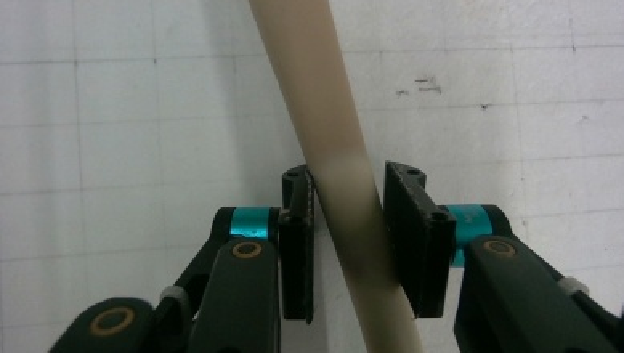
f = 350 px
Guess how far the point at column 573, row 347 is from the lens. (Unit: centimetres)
4.4 cm

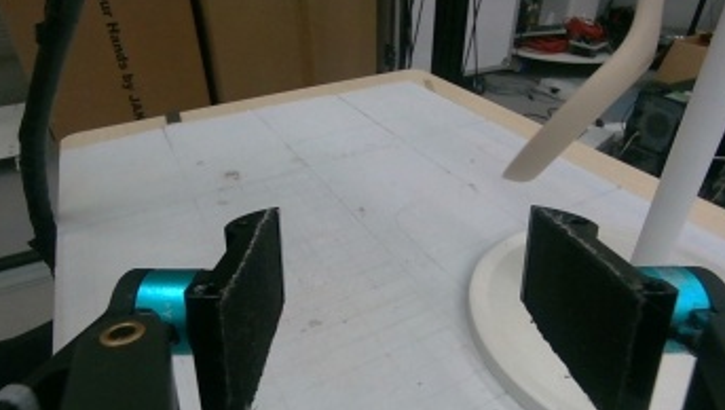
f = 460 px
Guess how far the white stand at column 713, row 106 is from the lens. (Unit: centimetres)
22.1 cm

